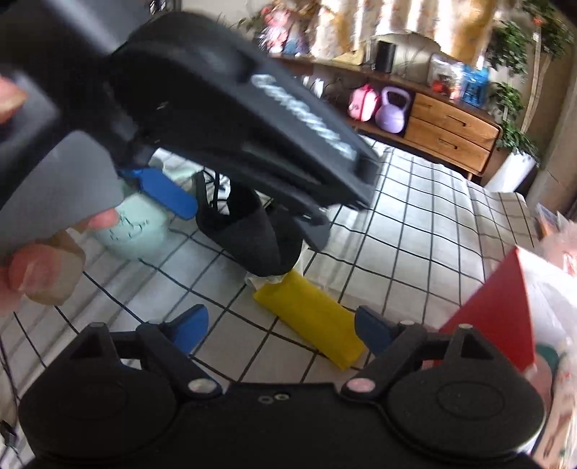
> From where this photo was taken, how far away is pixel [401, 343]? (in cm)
About 7.6 centimetres.
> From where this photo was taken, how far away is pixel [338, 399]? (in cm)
Maybe 5.3 centimetres.
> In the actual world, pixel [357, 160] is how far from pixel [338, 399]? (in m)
approx 0.064 metres
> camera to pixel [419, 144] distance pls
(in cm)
About 130.2 centimetres from the camera.
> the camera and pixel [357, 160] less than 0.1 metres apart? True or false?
true
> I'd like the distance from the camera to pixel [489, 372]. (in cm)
Roughly 4.9 centimetres.
